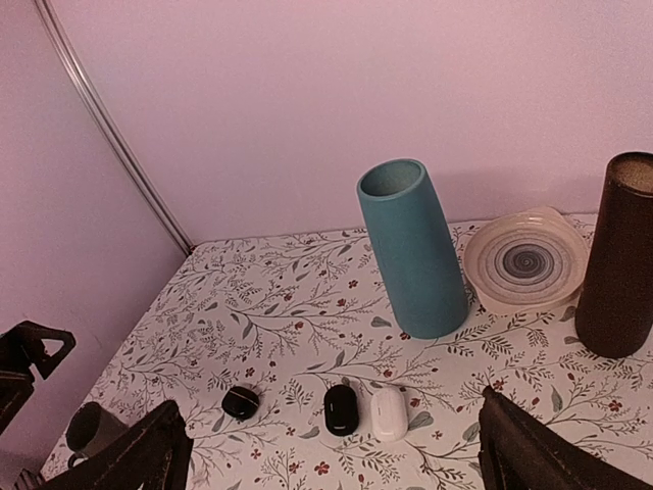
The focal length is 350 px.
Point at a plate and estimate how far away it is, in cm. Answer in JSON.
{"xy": [524, 260], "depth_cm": 43.4}
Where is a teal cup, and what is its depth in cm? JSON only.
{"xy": [400, 204], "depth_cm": 30.3}
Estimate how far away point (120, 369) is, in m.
0.599
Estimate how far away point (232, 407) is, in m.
0.422
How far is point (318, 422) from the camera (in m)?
0.384
